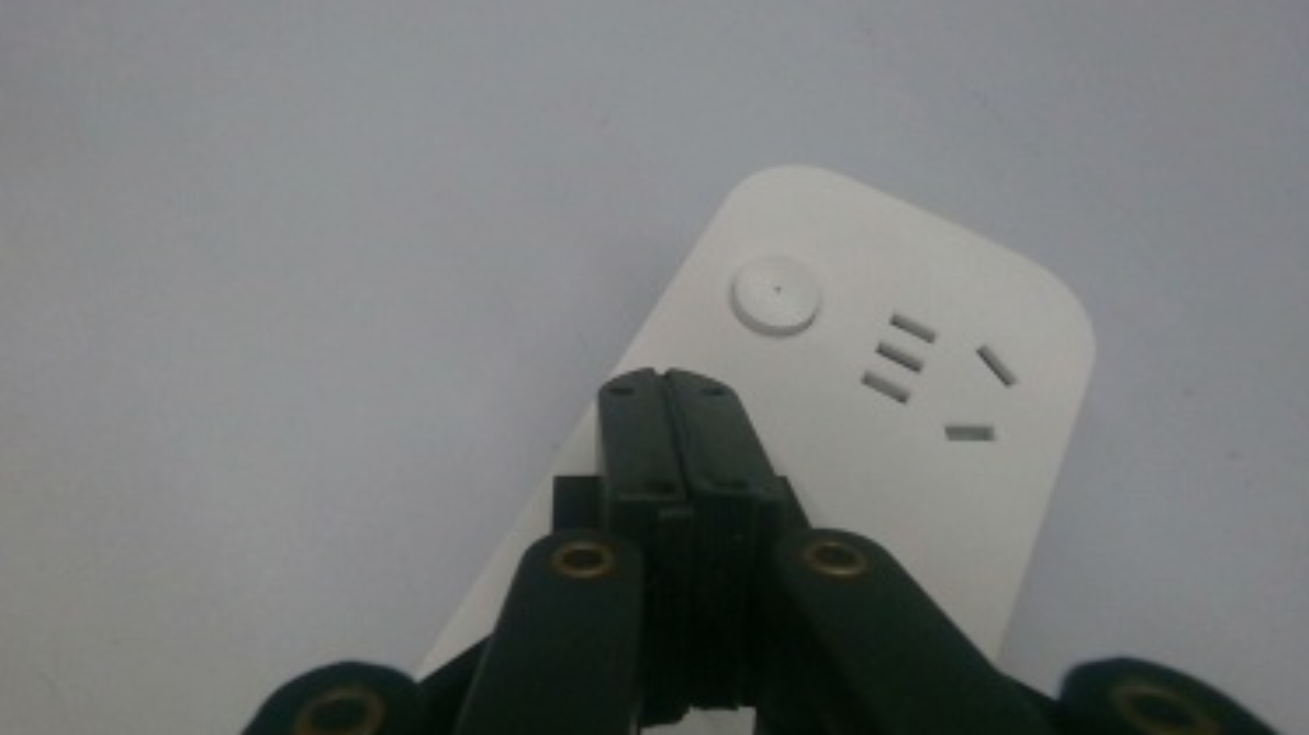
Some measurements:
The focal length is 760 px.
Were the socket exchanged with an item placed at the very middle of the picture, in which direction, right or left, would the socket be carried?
left
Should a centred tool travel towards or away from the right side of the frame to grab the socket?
towards
